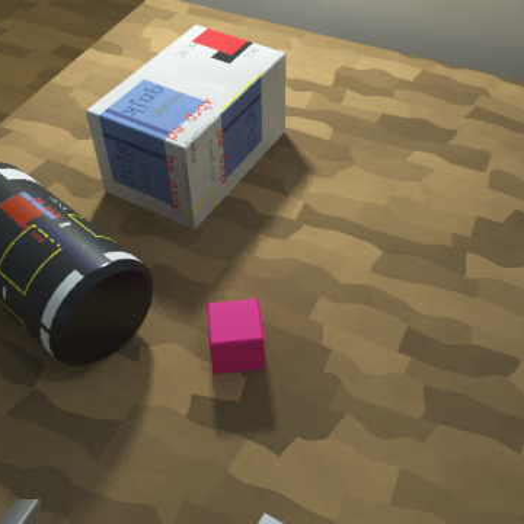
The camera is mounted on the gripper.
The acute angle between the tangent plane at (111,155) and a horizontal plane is 90 degrees.
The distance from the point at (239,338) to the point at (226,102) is 15.9 cm.
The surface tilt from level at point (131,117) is 0 degrees.
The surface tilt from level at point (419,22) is 90 degrees.
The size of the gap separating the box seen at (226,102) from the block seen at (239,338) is 8.5 cm.
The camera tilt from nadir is 42 degrees.
